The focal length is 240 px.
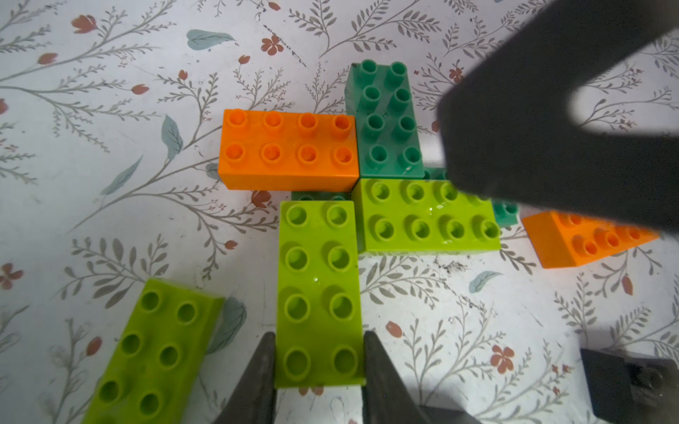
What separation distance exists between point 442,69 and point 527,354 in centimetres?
18.3

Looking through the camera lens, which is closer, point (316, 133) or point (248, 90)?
point (316, 133)

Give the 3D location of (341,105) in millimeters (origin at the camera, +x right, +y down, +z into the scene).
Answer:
(12, -66, 160)

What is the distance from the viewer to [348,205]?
0.096 metres

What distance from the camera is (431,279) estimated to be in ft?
0.440

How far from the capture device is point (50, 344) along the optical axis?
0.109 meters

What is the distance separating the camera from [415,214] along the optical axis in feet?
0.361

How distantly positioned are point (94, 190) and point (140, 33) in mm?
108

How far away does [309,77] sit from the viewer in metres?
0.164

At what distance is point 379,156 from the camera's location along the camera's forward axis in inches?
4.51

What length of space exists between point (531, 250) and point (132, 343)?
217 mm

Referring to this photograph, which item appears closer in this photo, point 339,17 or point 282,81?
point 282,81

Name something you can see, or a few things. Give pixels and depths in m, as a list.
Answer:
- lime brick (319, 290): 0.086 m
- pinwheel (382, 146): 0.113 m

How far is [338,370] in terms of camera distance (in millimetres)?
78

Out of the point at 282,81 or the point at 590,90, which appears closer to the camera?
the point at 282,81

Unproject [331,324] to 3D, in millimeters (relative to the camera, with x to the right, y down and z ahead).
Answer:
(3, 38, 83)

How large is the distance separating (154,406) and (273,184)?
0.320 ft

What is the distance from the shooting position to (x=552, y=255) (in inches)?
5.47
